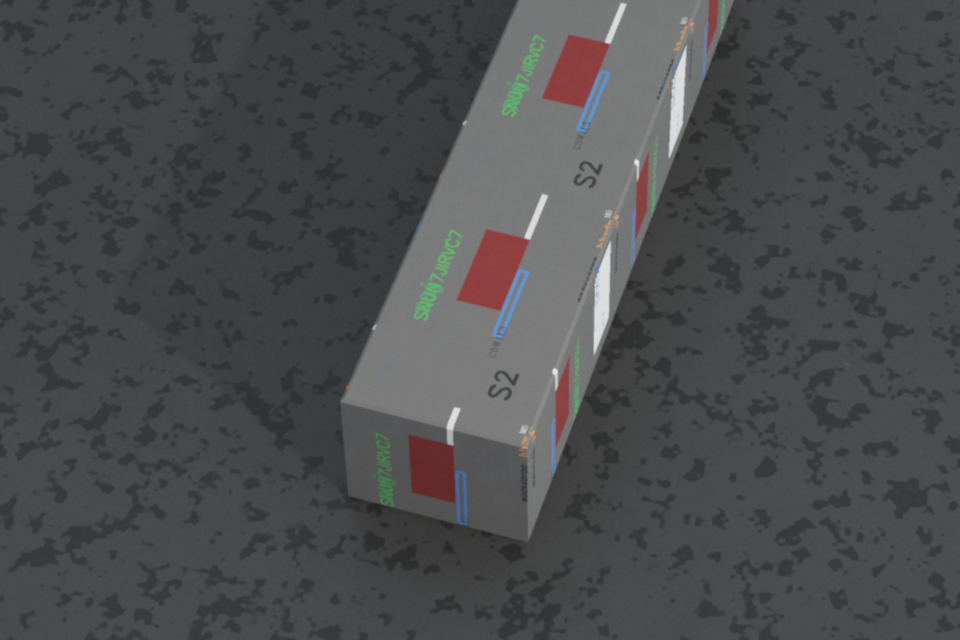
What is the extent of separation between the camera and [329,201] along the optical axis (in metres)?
0.77

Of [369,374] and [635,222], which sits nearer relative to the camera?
[369,374]

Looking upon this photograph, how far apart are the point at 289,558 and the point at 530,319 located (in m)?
0.08

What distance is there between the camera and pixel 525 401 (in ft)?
2.25

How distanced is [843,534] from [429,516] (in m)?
0.10

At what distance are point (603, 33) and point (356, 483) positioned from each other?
0.13 m

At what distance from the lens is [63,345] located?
746 mm

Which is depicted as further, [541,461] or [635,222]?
[635,222]

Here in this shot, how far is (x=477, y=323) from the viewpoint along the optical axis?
0.70 meters

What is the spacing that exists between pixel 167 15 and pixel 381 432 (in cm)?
17.5

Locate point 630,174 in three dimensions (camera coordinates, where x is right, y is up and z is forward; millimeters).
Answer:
(36, 34, 727)

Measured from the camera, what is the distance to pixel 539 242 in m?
0.71

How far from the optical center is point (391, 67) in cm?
80.2

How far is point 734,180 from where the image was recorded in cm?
77.5

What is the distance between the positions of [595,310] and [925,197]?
0.337 feet

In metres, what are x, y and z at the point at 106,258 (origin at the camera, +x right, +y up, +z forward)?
(-0.093, 0.015, 0.763)

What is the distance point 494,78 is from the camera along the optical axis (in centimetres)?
74.7

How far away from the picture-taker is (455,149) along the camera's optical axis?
0.73 m

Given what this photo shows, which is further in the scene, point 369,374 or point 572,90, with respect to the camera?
point 572,90

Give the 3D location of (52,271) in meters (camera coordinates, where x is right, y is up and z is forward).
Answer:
(-0.106, 0.012, 0.760)

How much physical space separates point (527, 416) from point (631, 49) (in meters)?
0.12
